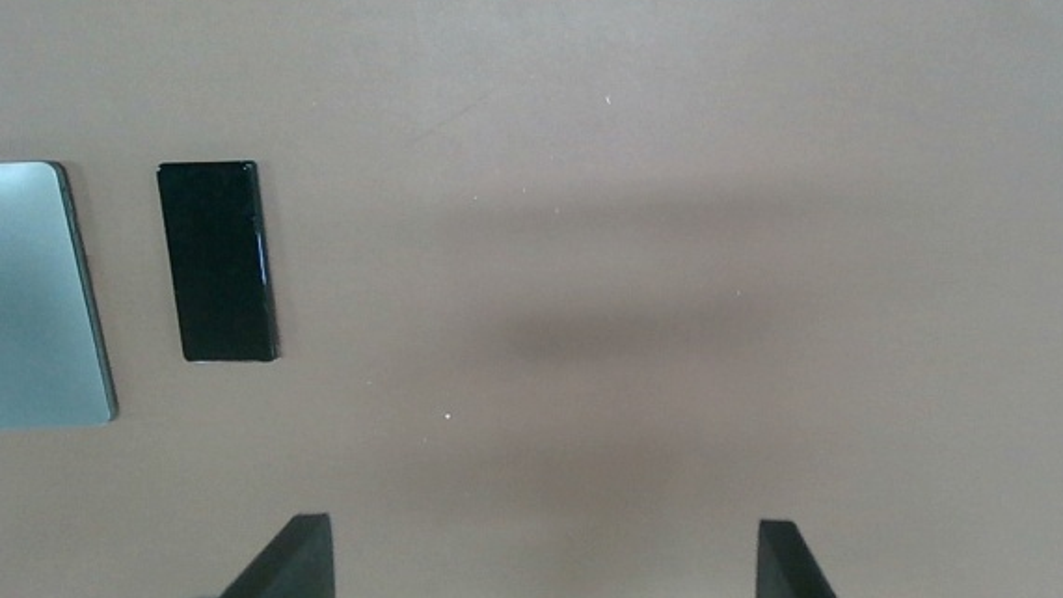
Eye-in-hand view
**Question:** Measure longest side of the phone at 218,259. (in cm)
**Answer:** 15.6 centimeters

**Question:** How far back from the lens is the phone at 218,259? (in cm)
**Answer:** 55.1 centimeters

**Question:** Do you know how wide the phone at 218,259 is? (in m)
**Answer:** 0.075 meters

